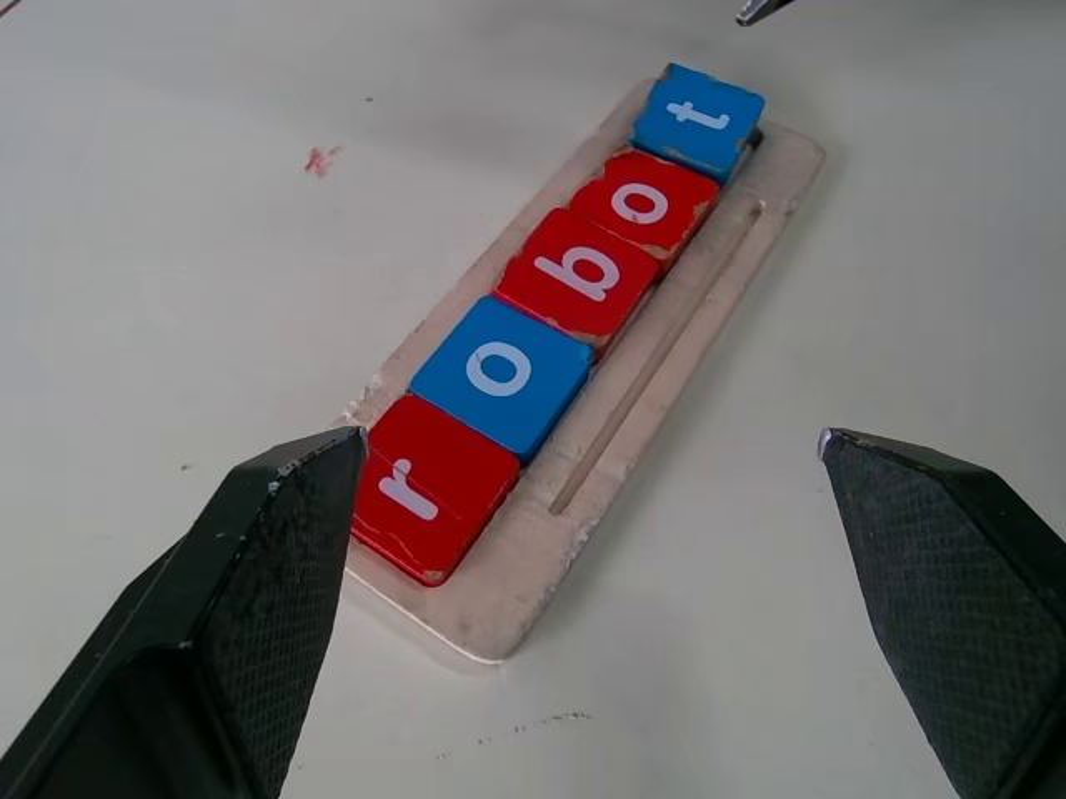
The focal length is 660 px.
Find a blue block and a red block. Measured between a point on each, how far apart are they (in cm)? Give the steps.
Blue block: pixel (505, 373), depth ~ 15.1 cm
Red block: pixel (435, 483), depth ~ 13.8 cm
Offset in the image plane ~ 2.8 cm
Depth offset = 15.1 - 13.8 = 1.3 cm
Distance = sqrt(offset in the image plane**2 + depth offset**2) = sqrt(2.8**2 + 1.3**2) = 3.1 cm
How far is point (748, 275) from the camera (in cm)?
17.5
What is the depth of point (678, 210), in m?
0.173
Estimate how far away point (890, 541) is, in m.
0.082
